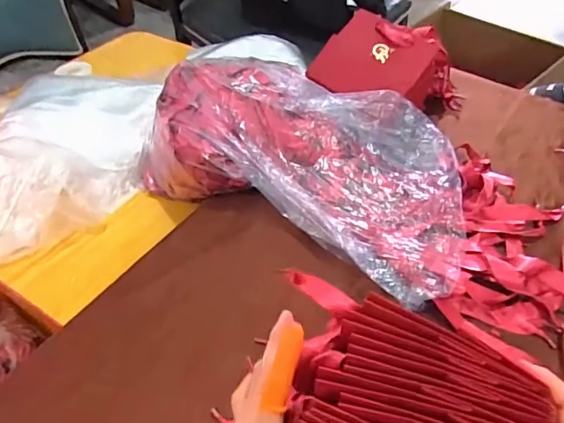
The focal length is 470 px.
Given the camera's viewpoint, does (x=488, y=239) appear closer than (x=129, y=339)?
No

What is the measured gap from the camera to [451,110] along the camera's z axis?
0.76 metres

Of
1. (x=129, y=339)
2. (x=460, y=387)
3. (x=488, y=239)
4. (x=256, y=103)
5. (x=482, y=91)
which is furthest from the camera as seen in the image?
(x=482, y=91)

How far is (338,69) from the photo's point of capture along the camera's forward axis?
70.2 centimetres

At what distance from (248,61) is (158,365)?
0.46 meters

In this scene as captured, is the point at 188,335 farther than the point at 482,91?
No

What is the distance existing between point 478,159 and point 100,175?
1.778 ft

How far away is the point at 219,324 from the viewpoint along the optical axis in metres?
0.53

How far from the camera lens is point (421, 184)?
22.52 inches

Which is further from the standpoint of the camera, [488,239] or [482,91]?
[482,91]

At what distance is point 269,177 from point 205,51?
541 mm

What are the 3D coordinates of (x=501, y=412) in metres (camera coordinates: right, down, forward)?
(0.141, 0.129, 0.294)

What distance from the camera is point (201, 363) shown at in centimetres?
49.8

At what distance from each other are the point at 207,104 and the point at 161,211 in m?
0.17

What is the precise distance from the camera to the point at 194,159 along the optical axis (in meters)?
0.60

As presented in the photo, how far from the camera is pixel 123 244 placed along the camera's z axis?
0.69 meters

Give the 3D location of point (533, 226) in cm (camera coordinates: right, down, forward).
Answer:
(32.0, 2.0, 58.0)

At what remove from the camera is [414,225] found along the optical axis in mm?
537

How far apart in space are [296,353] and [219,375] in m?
0.20

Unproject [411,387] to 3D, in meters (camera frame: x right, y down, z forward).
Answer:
(0.087, 0.119, 0.314)

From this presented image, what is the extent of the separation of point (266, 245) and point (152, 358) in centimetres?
18.5

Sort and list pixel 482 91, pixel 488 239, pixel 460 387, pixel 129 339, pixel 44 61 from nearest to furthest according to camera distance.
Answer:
1. pixel 460 387
2. pixel 129 339
3. pixel 488 239
4. pixel 482 91
5. pixel 44 61

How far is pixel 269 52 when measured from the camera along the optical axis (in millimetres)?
1004
